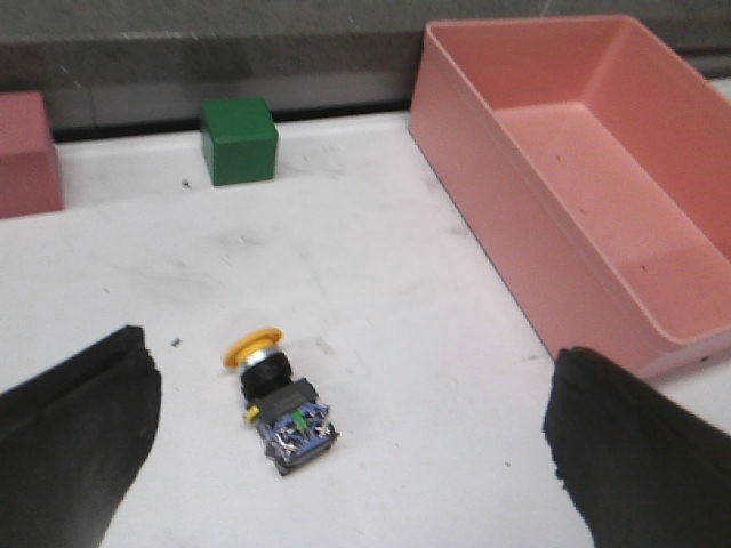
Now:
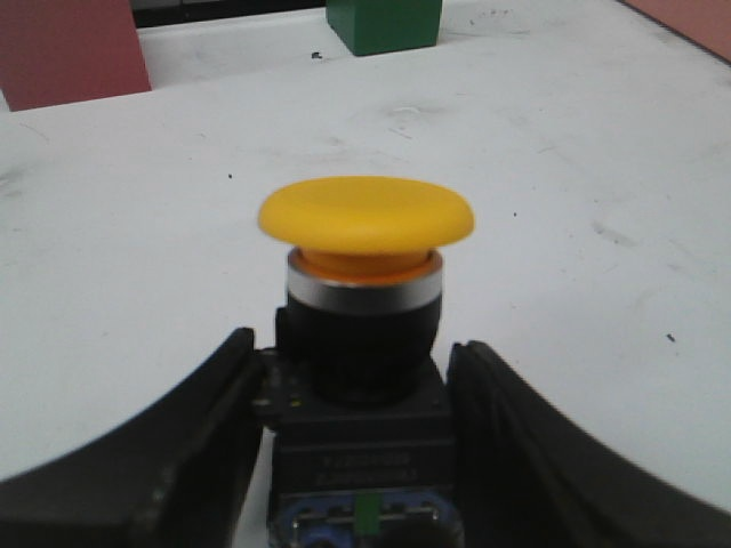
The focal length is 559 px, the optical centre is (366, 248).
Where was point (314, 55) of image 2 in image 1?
[185, 184]
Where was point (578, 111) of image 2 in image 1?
[345, 249]
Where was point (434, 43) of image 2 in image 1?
[272, 178]
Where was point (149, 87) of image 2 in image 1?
[61, 207]
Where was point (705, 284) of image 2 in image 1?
[360, 383]
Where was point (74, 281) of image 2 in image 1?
[7, 364]
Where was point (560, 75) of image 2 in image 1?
[346, 215]
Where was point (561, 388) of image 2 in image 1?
[258, 441]
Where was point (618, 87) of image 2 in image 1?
[379, 229]
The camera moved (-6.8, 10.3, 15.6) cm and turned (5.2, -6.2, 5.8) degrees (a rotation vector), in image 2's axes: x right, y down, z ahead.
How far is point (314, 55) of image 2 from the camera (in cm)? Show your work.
Match in image 1: (185, 184)
Lens distortion: small
Corrected for the turn = (185, 184) rotated by (-5.2, 6.2, -5.8) degrees = (248, 251)
Shift in y = 251 - 55 = 196 px
Pixels from centre = 251 - 248 = 3 px
Depth = (focal length * move down - pixels from centre * move ahead) / shift = (559 * 10.3 - 3 * 15.6) / 196 = (5757.7 - 46.8) / 196 = 5710.9 / 196 = 29.1 cm
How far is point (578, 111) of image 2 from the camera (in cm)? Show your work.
Match in image 1: (345, 249)
Lens distortion: small
Corrected for the turn = (345, 249) rotated by (-5.2, 6.2, -5.8) degrees = (408, 299)
Shift in y = 299 - 111 = 188 px
Pixels from centre = 299 - 248 = 51 px
Depth = (focal length * move down - pixels from centre * move ahead) / shift = (559 * 10.3 - 51 * 15.6) / 188 = (5757.7 - 795.6) / 188 = 4962.1 / 188 = 26.4 cm
